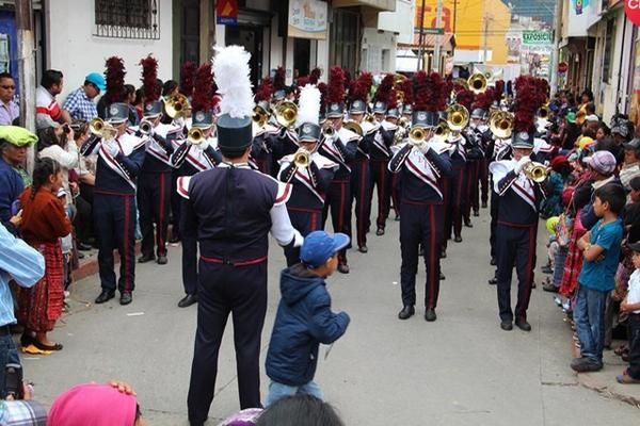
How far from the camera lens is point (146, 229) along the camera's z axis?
970 centimetres

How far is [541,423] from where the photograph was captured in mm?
5617

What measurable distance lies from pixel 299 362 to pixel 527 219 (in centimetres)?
367

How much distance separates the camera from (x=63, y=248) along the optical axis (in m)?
7.69

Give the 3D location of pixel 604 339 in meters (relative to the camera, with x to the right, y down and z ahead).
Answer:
(2.44, 1.09, 6.86)

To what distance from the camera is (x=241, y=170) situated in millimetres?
4961

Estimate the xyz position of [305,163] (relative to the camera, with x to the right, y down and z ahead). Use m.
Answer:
(-0.15, -0.50, 8.12)

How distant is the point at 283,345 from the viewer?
458 cm

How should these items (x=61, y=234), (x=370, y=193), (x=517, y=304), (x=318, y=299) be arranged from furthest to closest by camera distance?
(x=370, y=193) > (x=517, y=304) > (x=61, y=234) > (x=318, y=299)

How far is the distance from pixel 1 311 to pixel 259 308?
1557 mm

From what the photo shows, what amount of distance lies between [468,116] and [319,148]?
315 cm

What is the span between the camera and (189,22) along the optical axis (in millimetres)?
16547

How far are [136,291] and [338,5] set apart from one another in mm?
18190

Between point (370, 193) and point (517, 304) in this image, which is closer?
point (517, 304)

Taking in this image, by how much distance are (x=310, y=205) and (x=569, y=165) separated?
181 inches

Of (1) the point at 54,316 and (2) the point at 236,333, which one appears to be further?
(1) the point at 54,316

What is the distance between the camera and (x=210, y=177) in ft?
16.4

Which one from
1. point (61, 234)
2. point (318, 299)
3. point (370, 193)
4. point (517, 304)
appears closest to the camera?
point (318, 299)

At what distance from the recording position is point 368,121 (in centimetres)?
1195

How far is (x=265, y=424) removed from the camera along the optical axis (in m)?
2.00

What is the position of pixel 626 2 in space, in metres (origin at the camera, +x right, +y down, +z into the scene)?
(3.46, -2.38, 9.01)

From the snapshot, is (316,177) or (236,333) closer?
(236,333)

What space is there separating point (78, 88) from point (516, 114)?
710cm
